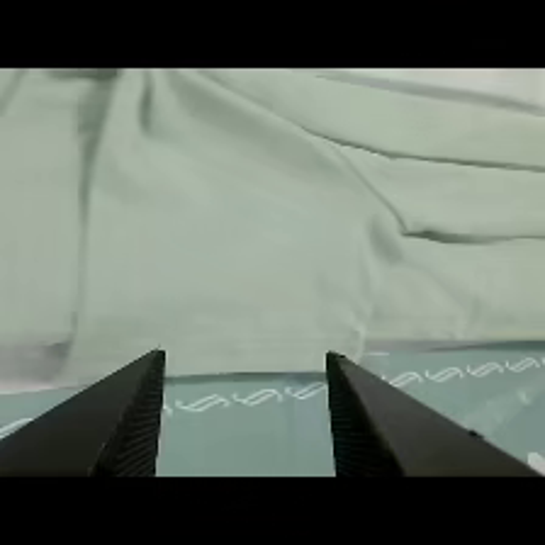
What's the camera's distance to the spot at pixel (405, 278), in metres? It's roughly 0.392 m from the lens.
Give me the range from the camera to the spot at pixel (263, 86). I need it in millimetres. Roughly 351 mm.
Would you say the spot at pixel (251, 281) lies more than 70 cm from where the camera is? no
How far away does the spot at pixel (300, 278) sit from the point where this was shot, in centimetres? It's 36.5 cm away.
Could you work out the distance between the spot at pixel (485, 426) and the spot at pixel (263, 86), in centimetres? 28.4 cm or so.
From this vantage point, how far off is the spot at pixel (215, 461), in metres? 0.350 m, roughly.
